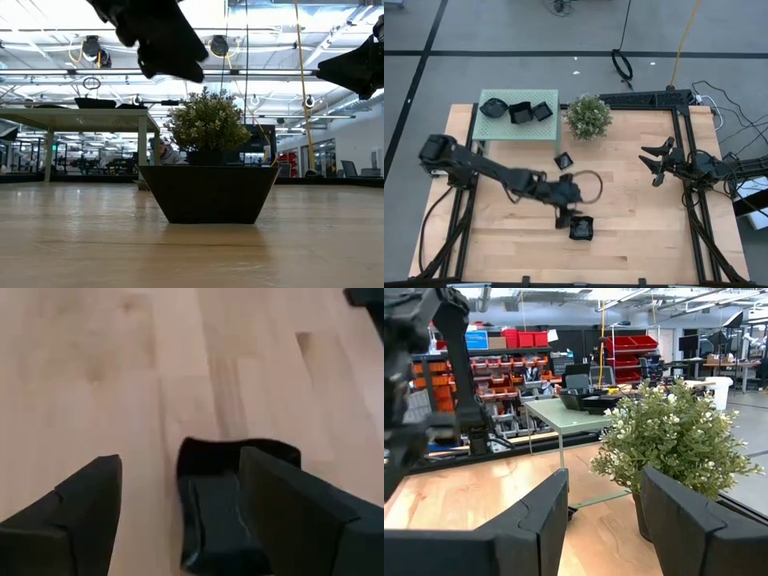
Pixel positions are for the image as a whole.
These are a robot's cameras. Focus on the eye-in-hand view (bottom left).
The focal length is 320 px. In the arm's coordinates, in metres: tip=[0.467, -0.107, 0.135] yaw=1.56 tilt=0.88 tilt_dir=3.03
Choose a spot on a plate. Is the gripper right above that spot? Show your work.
Plate: pixel (219, 508)
Spot straight below the gripper: (141, 522)
Error right in the image ≈ 0.048 m
Error up in the image ≈ 0.006 m
Image right, in the arm's axes = (cos(yaw), sin(yaw)) = (cos(1.56), sin(1.56)) = (0.011, 1.000)
Image up, in the arm's axes = (-sin(yaw), cos(yaw)) = (-1.000, 0.011)
Move = error right × image right + error up × image up = 0.048 × (0.011, 1.000) + 0.006 × (-1.000, 0.011) = (-0.005, 0.048) m
Target = tip + move = (0.467, -0.107) + (-0.005, 0.048) = (0.462, -0.059) m
Distance to move = √((-0.005)² + 0.048²) = 0.048 m
Lined up (within 0.02 m)? 0.048 ≥ 0.02, so no
